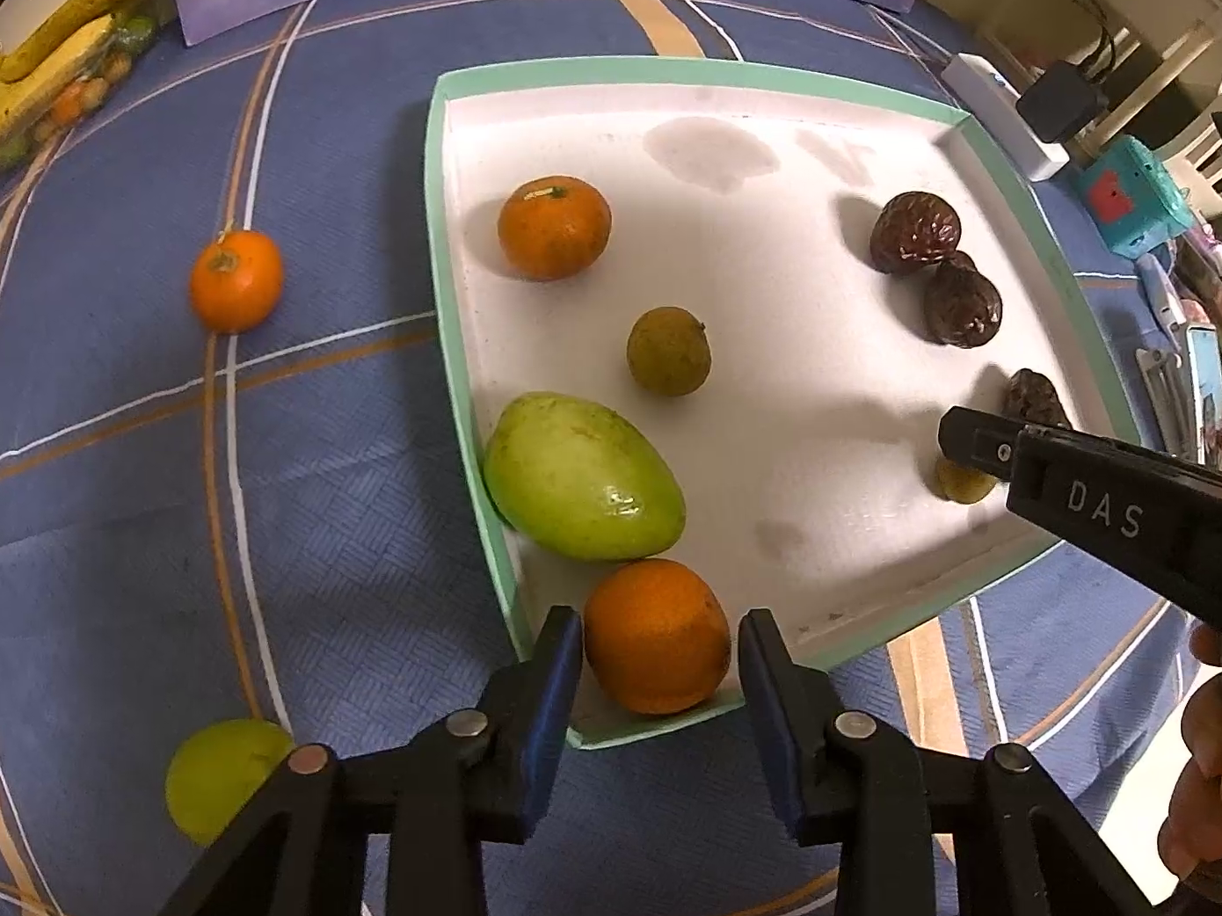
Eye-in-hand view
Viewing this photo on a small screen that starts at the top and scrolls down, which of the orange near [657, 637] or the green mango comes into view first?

The green mango

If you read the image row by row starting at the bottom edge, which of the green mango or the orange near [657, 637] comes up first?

The orange

